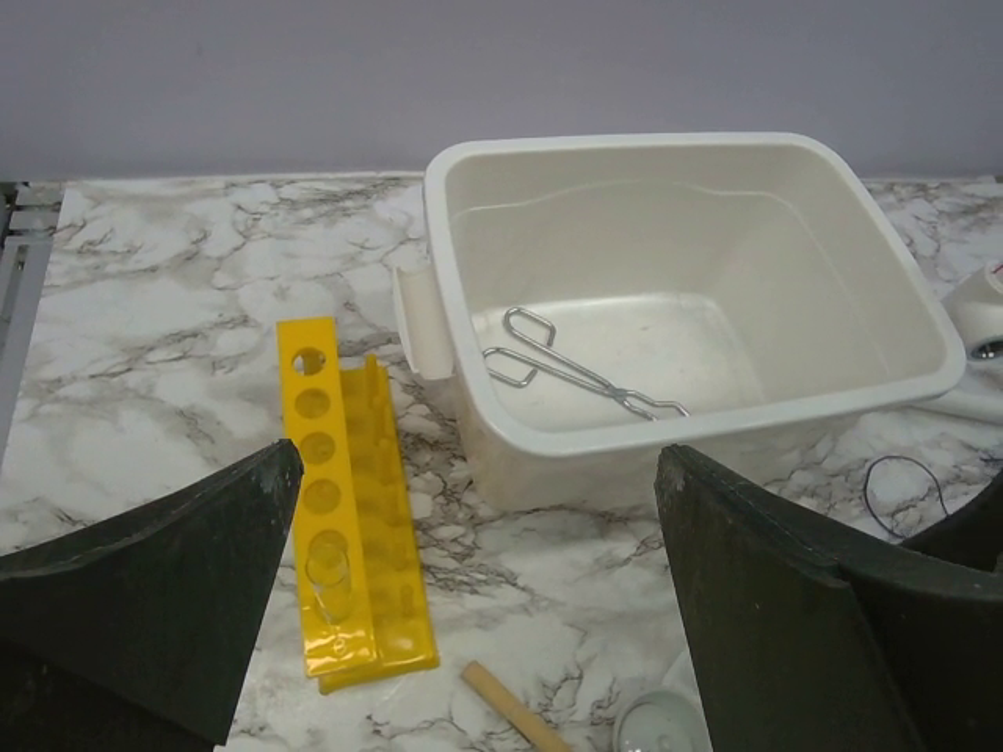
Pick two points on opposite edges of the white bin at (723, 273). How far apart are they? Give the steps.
True size ~ 35.5 cm
Edge pixels: (402, 329), (939, 306)
Apparent size = sqrt((939 - 402)**2 + (329 - 306)**2) = 537 px
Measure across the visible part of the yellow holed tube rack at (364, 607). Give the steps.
True size ~ 24.3 cm
Edge pixels: (310, 320), (374, 679)
Apparent size = sqrt((374 - 310)**2 + (679 - 320)**2) = 365 px
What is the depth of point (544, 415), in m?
0.52
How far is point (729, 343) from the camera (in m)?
0.59
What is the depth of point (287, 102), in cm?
54.7
